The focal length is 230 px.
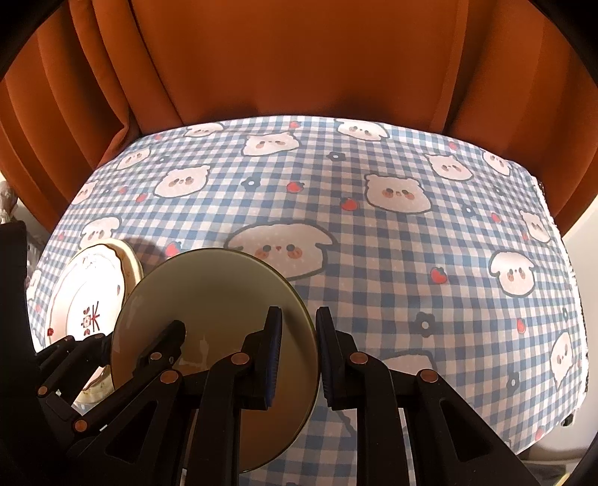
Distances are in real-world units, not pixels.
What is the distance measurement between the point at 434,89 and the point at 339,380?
49.2cm

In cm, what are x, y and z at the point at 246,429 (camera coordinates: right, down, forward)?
(-2.9, 9.9, 10.2)

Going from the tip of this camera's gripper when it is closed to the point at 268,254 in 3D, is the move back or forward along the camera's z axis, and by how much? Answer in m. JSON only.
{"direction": "forward", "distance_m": 0.123}

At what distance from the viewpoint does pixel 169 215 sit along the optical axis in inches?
11.48

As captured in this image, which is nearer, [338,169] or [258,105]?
[338,169]

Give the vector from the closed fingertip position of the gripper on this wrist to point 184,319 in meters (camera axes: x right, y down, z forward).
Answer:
(-0.074, 0.004, 0.003)

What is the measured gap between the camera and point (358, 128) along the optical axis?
392mm

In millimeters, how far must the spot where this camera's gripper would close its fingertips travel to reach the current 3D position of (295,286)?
102

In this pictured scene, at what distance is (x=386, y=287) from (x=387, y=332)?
0.157 ft

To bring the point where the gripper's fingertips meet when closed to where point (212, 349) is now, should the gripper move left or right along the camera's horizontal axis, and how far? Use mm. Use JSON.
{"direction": "left", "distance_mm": 55}

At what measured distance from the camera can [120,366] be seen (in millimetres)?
99

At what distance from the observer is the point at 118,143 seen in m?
0.399

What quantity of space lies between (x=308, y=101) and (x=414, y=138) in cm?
22.6

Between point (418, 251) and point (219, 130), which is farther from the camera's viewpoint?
point (219, 130)

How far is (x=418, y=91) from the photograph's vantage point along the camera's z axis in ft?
1.025

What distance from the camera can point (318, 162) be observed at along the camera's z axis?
0.337 meters

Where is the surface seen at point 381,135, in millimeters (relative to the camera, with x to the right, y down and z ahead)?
(163, -235, 383)

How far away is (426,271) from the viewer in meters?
0.233

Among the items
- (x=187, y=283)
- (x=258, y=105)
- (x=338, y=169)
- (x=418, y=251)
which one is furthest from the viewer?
(x=258, y=105)

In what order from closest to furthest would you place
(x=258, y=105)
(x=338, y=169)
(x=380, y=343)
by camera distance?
(x=380, y=343)
(x=338, y=169)
(x=258, y=105)

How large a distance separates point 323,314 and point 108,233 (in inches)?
14.69

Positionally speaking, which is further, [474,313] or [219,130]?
[219,130]

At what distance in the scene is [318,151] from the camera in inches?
13.94

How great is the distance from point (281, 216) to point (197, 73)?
0.375 meters

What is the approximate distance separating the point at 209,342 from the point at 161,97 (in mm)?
534

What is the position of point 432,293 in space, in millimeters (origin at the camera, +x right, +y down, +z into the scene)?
(147, 41, 219)

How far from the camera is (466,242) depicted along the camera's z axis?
252 mm
